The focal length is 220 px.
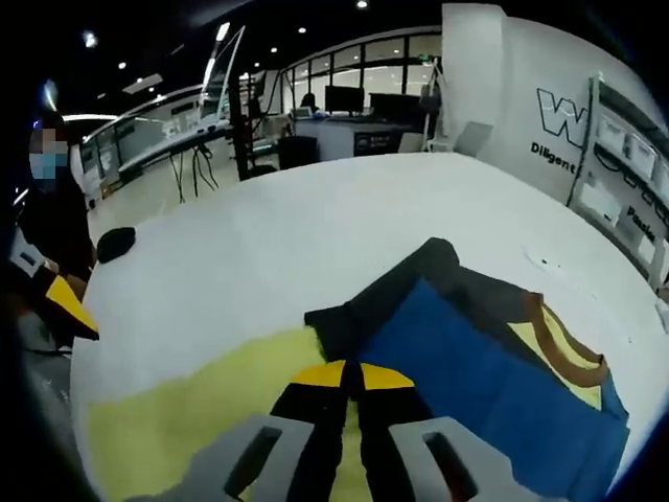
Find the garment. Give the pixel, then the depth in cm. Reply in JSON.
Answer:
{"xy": [470, 366], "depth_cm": 11.5}

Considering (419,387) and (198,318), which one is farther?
(198,318)

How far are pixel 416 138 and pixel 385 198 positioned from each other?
7.158 feet

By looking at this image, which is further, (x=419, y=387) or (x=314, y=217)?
(x=314, y=217)

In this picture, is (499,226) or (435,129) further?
(435,129)

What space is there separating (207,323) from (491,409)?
21.1 cm

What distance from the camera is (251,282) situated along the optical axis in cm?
18.3

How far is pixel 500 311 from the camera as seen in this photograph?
152mm

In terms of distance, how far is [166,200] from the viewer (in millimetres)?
2215

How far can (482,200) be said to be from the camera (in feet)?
1.178

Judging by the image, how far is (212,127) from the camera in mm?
331

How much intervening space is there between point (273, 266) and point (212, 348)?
96mm

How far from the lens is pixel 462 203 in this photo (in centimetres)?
33.3

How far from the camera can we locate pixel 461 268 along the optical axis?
7.70 inches

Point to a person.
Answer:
(47,220)

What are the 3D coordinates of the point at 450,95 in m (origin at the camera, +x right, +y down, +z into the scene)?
(1.052, -1.684, 1.587)

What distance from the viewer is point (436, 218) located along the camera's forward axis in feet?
0.934

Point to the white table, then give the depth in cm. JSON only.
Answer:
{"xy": [314, 241], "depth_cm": 23.3}

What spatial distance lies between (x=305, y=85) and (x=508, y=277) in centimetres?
612.1

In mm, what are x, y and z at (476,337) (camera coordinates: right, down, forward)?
(93, 54, 132)
